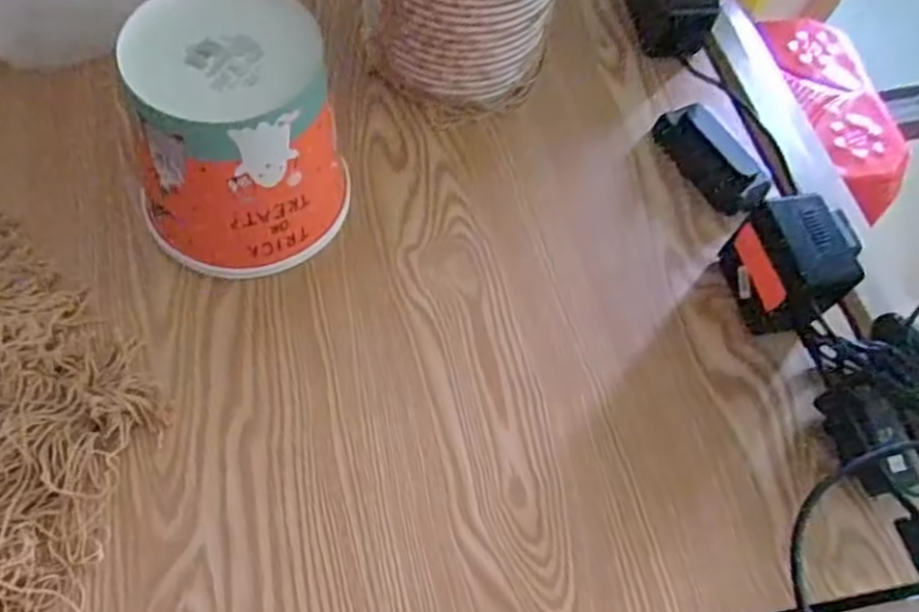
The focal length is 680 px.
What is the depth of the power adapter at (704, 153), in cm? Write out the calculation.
Opposite edges: (667, 111), (756, 207)
True size: about 11.1 cm
Size in the image = sqrt((756 - 667)^2 + (207 - 111)^2) = 131 px
Distance from the camera = focal length * true size / size in the image = 680 * 11.1 / 131 = 57.6 cm
